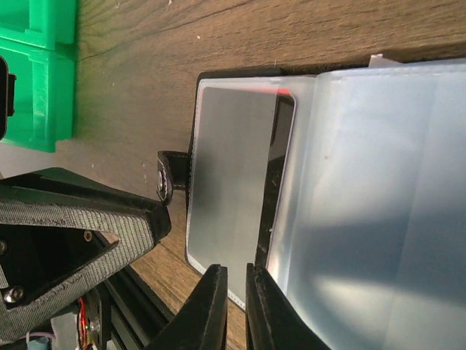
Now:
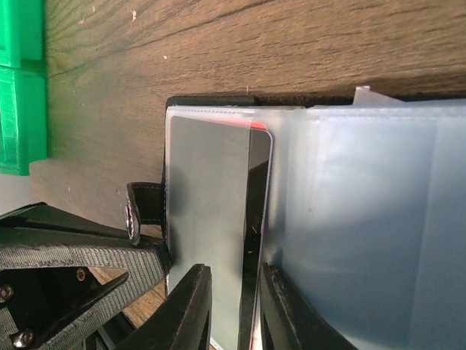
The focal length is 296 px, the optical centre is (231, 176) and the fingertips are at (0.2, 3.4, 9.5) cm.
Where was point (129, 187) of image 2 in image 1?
[162, 155]
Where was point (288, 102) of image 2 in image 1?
[311, 71]
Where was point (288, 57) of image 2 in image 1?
[312, 34]
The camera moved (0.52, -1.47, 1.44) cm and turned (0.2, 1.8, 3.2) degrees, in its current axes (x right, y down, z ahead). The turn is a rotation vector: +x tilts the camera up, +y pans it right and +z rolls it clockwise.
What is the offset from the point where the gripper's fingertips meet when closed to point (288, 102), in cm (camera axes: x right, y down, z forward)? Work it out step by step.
In image 1: (311, 71)
Lens distortion: small
With the camera's turn undone = (311, 71) rotated by (-0.2, -1.8, -3.2) degrees = (295, 69)
Disparity in y = 69 − 102 = -33 px
Pixels from centre = 69 − 176 = -107 px
Depth = (focal length × move down − pixels from centre × move ahead) / disparity = (296 × (-1.47) − (-107) × 1.44) / (-33) = (-435.12 − (-154.08)) / (-33) = -281.04 / (-33) = 8.5 cm
Right of the camera = (x − centre x) × depth / focal length = (288 − 231) × 8.5 / 296 = 1.6 cm
Down from the camera = (y − centre y) × depth / focal length = (102 − 176) × 8.5 / 296 = -2.1 cm
Offset = (right, down, depth) − fingertips = (1.6, -2.1, 8.5) − (0.2, 3.4, 9.5) = (1.4, -5.5, -1.0) cm
Between the fingers? no
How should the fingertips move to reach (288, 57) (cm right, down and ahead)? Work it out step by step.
In image 1: (312, 34)
Lens distortion: small
With the camera's turn undone = (312, 34) rotated by (-0.2, -1.8, -3.2) degrees = (294, 32)
Disparity in y = 32 − 57 = -25 px
Pixels from centre = 32 − 176 = -144 px
Depth = (focal length × move down − pixels from centre × move ahead) / disparity = (296 × (-1.47) − (-144) × 1.44) / (-25) = (-435.12 − (-207.36)) / (-25) = -227.76 / (-25) = 9.1 cm
Right of the camera = (x − centre x) × depth / focal length = (288 − 231) × 9.1 / 296 = 1.8 cm
Down from the camera = (y − centre y) × depth / focal length = (57 − 176) × 9.1 / 296 = -3.7 cm
Offset = (right, down, depth) − fingertips = (1.8, -3.7, 9.1) − (0.2, 3.4, 9.5) = (1.6, -7.1, -0.4) cm
Between the fingers? no
